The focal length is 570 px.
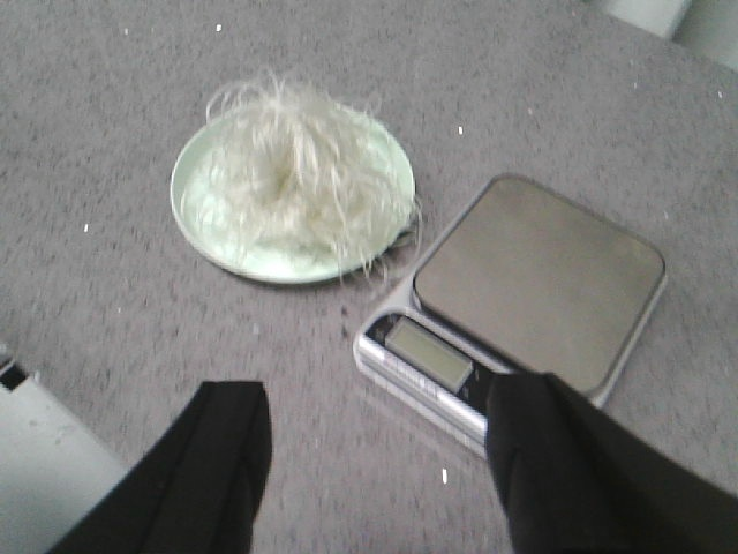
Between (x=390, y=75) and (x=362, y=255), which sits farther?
(x=390, y=75)

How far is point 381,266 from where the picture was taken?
1.375 feet

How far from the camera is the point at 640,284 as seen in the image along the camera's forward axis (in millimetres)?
385

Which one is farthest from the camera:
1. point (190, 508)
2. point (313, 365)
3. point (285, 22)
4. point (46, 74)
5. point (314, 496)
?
point (285, 22)

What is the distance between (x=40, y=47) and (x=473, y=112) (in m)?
0.404

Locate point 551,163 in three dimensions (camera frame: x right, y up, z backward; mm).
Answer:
(161, 87, -493)

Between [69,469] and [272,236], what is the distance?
189 mm

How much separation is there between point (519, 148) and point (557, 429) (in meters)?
0.440

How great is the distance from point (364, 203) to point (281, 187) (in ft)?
0.193

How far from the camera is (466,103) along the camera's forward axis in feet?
1.737

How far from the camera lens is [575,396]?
98 mm

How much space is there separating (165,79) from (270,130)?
0.670 ft

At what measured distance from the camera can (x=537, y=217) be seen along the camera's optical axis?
0.410 meters

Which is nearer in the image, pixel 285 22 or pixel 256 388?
pixel 256 388

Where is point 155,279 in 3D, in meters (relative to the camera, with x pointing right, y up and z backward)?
(-0.149, -0.012, -0.404)

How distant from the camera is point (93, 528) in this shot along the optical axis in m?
0.071

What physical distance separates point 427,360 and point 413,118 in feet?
0.809

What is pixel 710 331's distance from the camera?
411 mm

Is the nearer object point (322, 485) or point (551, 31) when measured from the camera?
point (322, 485)

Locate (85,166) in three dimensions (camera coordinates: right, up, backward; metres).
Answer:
(-0.223, 0.077, -0.456)

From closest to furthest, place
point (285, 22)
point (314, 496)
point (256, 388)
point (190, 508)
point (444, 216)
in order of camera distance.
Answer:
point (190, 508)
point (256, 388)
point (314, 496)
point (444, 216)
point (285, 22)

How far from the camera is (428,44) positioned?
0.574 m

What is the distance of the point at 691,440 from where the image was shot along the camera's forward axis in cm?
36.5
